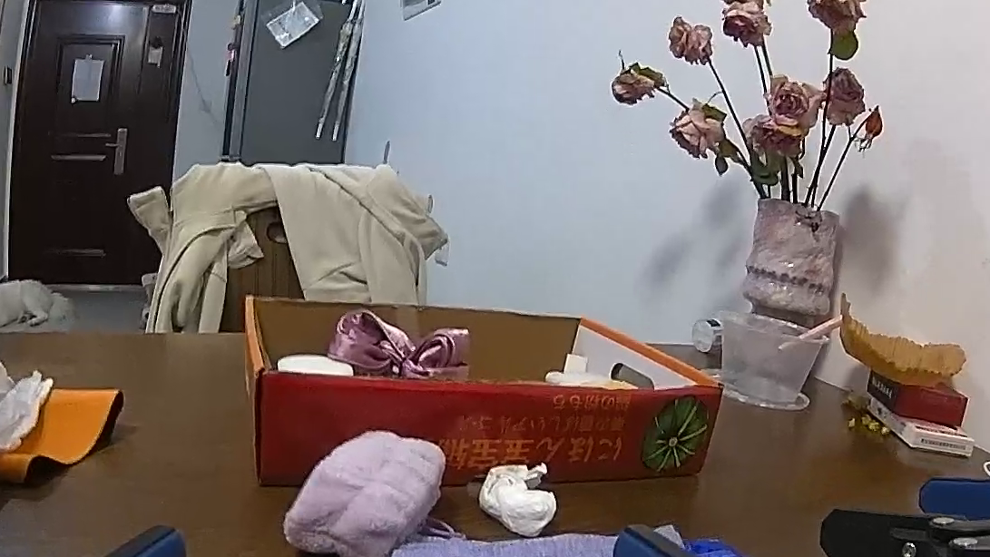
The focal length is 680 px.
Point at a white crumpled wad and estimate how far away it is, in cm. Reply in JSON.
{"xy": [519, 498], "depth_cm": 37.3}
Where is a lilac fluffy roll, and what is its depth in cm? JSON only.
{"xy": [367, 503], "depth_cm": 31.0}
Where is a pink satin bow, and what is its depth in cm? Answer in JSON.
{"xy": [401, 346], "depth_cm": 57.9}
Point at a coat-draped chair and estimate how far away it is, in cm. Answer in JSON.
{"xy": [297, 242], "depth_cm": 124.3}
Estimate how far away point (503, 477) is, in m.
0.396
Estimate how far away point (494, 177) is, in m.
1.827
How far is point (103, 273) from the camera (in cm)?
437.2
